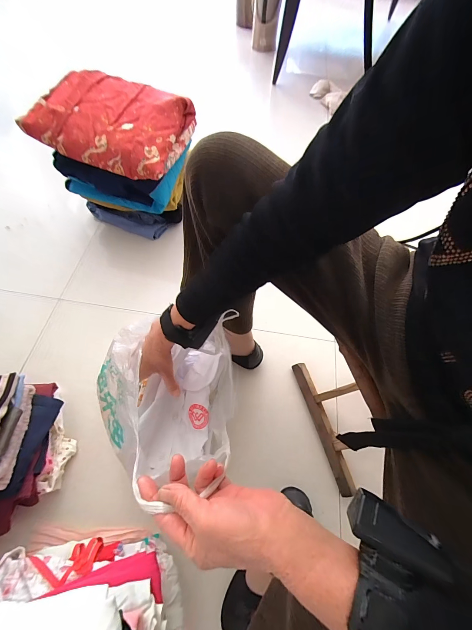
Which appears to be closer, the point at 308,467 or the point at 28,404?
the point at 28,404

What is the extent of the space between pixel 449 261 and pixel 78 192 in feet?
3.029

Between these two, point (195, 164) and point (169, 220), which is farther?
point (169, 220)

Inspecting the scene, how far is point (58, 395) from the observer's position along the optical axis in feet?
1.983

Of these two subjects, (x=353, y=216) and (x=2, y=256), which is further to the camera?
(x=2, y=256)

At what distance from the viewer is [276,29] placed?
166.1cm

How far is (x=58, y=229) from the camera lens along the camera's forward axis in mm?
882

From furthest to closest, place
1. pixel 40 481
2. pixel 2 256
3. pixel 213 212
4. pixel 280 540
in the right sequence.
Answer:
pixel 2 256
pixel 40 481
pixel 213 212
pixel 280 540

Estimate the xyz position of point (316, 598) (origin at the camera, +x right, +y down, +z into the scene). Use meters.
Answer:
(0.057, 0.201, 0.181)

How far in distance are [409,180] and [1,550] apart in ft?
2.747

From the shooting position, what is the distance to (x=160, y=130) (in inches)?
25.08

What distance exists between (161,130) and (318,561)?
823mm

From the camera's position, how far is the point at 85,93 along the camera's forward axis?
66.8cm

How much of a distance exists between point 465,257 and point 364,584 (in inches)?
9.11

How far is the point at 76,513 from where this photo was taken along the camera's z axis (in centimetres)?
51.0

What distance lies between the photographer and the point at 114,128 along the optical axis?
638mm

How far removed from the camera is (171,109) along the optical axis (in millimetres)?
653

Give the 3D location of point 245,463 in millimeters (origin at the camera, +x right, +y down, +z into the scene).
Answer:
(21, 326, 560)

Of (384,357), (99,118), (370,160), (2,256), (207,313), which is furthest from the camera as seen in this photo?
(2,256)

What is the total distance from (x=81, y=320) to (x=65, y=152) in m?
0.436

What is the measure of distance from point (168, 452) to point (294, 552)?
0.358 m

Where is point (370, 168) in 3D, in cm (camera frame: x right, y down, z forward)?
(9.5, -10.4, 18.1)

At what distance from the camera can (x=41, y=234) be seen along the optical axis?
33.73 inches
